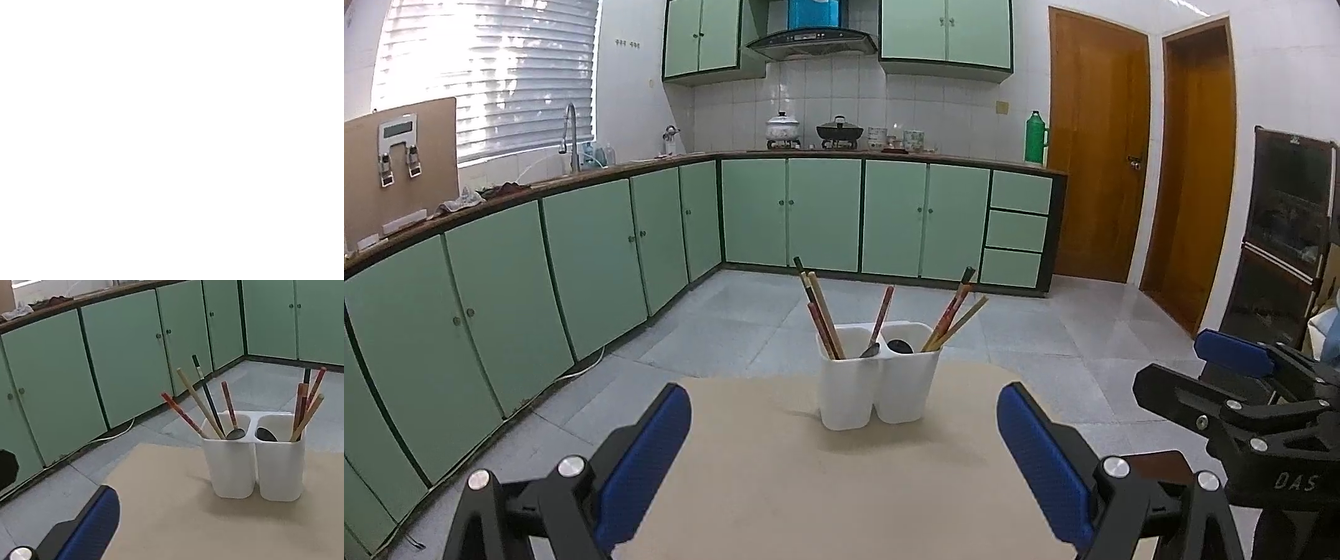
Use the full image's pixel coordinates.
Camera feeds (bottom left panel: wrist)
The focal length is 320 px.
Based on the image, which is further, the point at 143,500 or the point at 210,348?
the point at 210,348

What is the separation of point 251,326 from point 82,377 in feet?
4.791

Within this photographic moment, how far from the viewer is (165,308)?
184.1 cm

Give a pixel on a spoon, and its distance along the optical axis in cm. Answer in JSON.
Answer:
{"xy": [236, 432], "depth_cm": 42.8}

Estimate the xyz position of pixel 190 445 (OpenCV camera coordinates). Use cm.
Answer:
(8.9, 12.8, 161.2)

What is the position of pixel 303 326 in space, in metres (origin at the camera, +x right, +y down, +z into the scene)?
(0.926, -0.667, 2.099)

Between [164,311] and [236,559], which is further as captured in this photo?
[164,311]

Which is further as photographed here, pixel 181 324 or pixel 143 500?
pixel 181 324

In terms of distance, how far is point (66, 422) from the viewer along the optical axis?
62.76 inches

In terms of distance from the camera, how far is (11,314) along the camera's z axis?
1344 millimetres

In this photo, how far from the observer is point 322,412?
5.332ft

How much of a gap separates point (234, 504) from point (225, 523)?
41 millimetres

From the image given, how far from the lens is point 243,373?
234.2cm

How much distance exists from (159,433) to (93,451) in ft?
1.245

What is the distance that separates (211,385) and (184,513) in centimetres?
181.8

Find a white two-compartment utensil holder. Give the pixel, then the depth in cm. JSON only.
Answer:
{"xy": [256, 465], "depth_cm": 45.6}

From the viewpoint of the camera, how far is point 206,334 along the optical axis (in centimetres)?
216.0

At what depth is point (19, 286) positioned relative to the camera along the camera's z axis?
1.702 m

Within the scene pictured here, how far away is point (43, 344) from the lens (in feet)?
4.620
